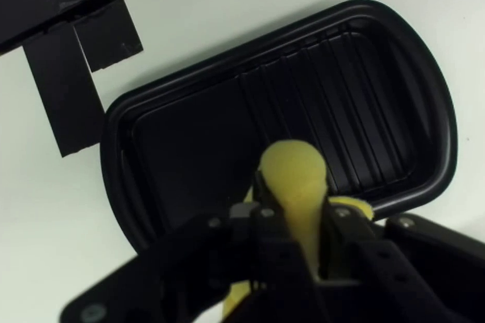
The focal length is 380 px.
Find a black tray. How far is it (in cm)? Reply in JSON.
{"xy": [334, 84], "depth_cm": 29.3}
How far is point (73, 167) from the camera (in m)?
0.33
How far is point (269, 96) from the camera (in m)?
0.30
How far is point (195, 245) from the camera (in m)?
0.11
